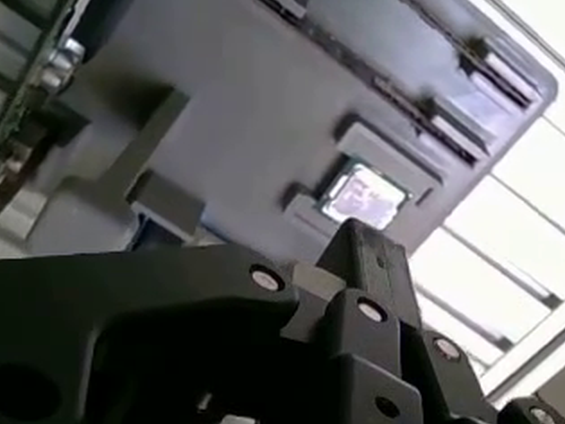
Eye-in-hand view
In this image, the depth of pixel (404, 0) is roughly thirty-three centimetres.
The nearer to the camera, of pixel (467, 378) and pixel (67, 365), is pixel (67, 365).
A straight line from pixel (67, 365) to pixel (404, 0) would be twenty-nine centimetres long.
